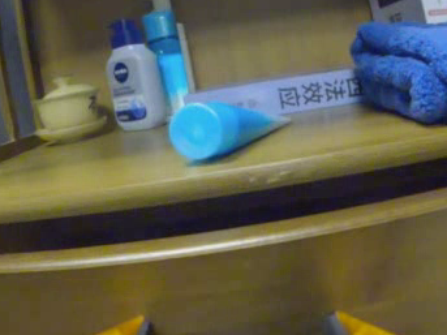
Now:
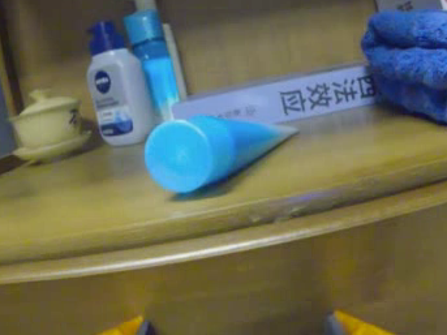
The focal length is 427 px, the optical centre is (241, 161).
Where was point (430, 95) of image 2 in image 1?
[399, 95]
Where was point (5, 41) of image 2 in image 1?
[30, 31]
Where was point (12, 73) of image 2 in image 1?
[35, 61]
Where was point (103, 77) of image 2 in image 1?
[122, 68]
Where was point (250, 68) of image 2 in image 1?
[253, 66]
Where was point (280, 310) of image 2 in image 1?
moved
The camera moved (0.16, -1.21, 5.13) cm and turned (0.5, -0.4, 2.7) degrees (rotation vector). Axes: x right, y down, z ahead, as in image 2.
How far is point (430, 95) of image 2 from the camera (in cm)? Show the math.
In image 1: (399, 95)
Lens distortion: too large to triangulate
Depth ≈ 20.0 cm
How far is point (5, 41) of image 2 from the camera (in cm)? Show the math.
In image 1: (30, 31)
Lens distortion: too large to triangulate
Depth ≈ 45.3 cm
